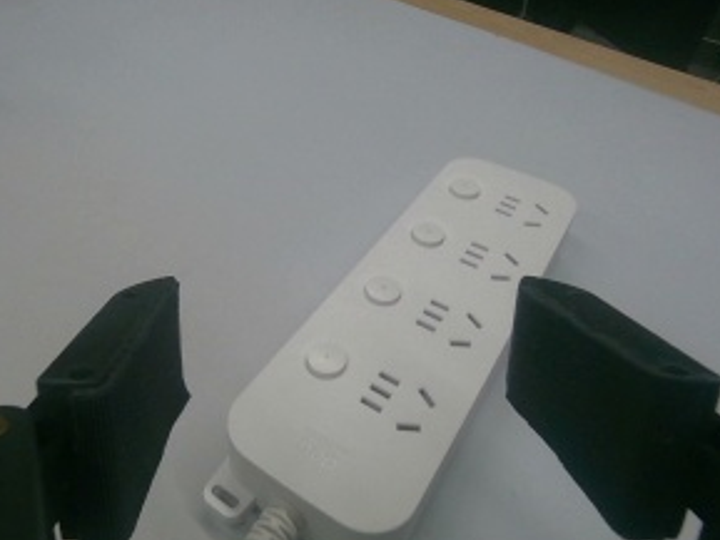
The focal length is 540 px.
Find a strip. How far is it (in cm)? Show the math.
Location: (407, 354)
Edge pixels: (314, 312), (477, 396)
Size in the image = √((477 - 314)² + (396 - 312)²) = 183 px
Physical size ≈ 6.6 cm
Distance from the camera = focal length × physical size / size in the image = 540 × 6.6 / 183 = 19.5 cm
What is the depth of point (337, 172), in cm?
33.3
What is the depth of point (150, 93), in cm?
40.1
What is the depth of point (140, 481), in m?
0.08
